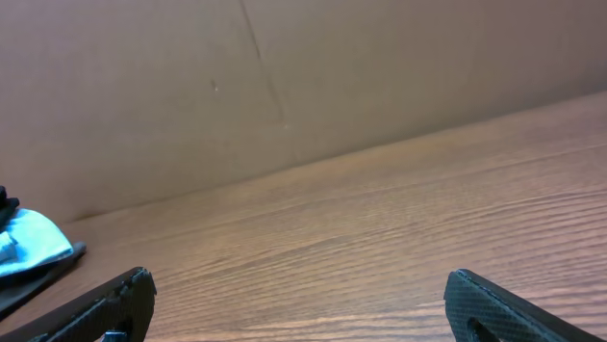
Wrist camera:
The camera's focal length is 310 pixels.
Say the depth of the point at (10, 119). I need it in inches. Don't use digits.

Twenty-five inches.

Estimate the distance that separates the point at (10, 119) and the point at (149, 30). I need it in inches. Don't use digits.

Sixteen inches.

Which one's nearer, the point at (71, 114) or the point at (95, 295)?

The point at (95, 295).

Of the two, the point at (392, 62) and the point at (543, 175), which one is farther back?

The point at (392, 62).

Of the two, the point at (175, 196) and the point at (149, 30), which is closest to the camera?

The point at (149, 30).

